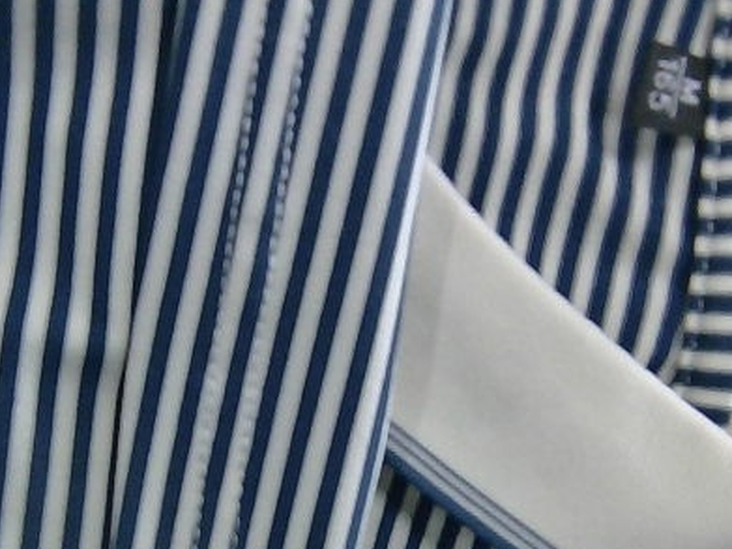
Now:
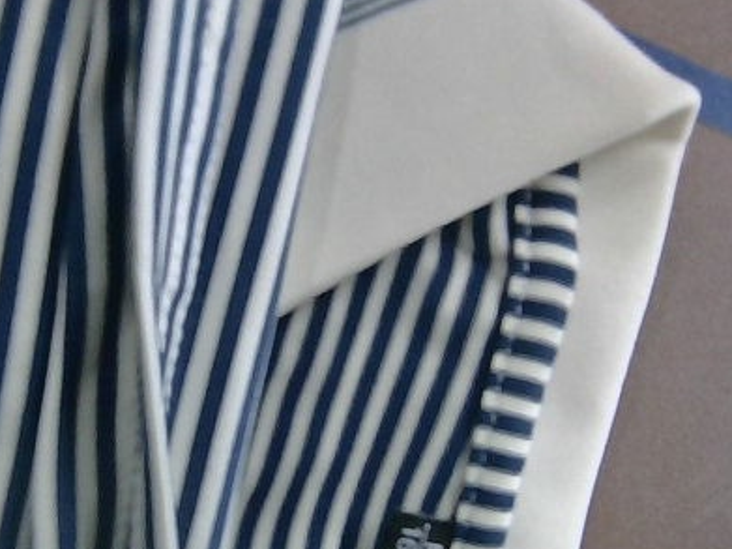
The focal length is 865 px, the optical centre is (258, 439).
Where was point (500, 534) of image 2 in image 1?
out of view
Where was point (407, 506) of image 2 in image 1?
[661, 37]
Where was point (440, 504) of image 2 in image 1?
[694, 39]
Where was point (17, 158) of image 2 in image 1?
out of view
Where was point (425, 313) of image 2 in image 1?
out of view
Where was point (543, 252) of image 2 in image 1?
out of view
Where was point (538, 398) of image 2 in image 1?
out of view
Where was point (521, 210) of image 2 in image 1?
out of view
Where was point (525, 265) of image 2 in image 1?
out of view
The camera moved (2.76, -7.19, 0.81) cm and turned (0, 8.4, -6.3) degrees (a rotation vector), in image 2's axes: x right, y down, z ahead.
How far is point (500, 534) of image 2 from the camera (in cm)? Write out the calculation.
Same point in image 1: out of view, so can't triangulate
Depth ≈ 15.1 cm
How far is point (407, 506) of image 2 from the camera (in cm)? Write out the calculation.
Same point in image 1: (661, 37)
Lens distortion: small
Without the rotation = (661, 37) rotated by (0, -8.4, 6.3) degrees = (554, 97)
Parallax in y = 97 - 506 = -409 px
Pixels from centre = 97 - 439 = -342 px
Depth = (focal length × move down - pixels from centre × move ahead) / parallax = (865 × (-7.19) - (-342) × 0.81) / (-409) = (-6219.35 - (-277.02)) / (-409) = -5942.33 / (-409) = 14.5 cm
